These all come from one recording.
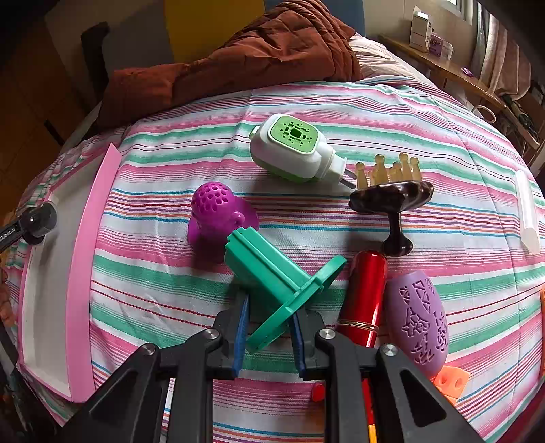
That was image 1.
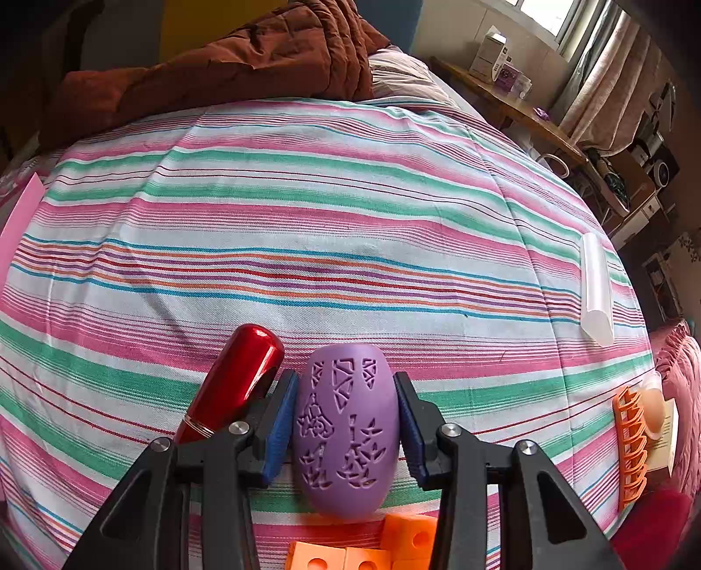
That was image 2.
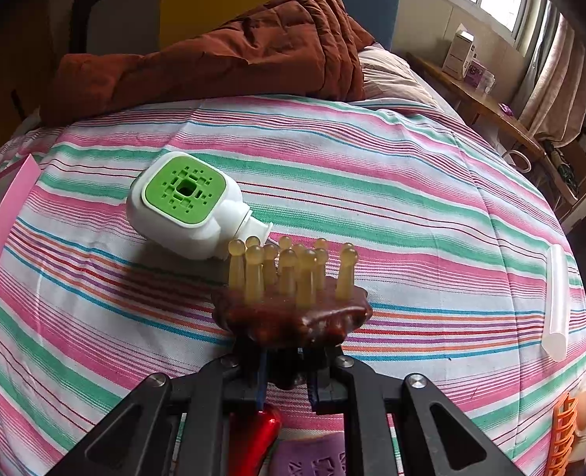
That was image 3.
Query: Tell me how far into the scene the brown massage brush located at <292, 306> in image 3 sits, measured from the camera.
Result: Approximately 0.075 m.
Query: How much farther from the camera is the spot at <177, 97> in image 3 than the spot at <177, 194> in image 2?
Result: 0.067 m.
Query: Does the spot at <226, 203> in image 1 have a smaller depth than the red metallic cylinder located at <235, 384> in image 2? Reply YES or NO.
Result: NO.
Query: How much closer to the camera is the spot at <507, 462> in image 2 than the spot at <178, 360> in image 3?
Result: 0.034 m.
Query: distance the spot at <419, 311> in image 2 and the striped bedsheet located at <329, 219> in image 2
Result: Approximately 0.080 m.
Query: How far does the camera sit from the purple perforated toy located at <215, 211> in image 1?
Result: Approximately 0.124 m.
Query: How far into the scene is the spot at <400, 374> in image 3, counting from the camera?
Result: Approximately 0.106 m.
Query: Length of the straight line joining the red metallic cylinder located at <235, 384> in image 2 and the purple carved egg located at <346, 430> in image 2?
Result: Approximately 0.045 m.
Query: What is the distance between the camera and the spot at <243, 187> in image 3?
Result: Approximately 0.163 m.
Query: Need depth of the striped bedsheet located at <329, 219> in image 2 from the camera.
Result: Approximately 0.165 m.
